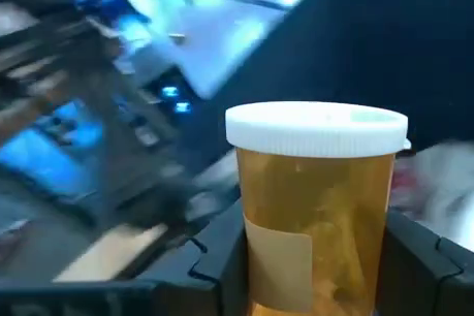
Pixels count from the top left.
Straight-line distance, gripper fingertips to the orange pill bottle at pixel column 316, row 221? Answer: ~3.8 centimeters.
